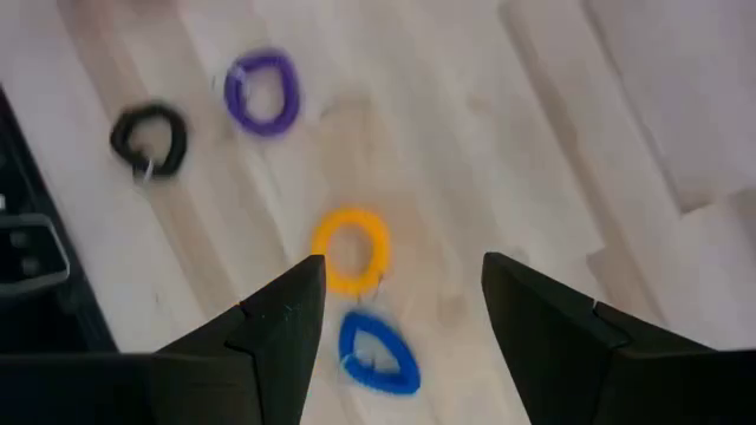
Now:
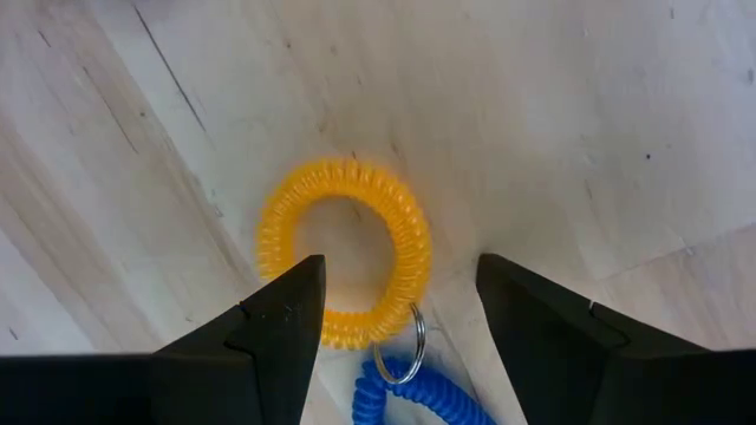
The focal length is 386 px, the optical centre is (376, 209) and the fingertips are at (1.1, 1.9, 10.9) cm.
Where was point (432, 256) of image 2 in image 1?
[393, 257]
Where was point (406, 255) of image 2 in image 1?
[380, 255]
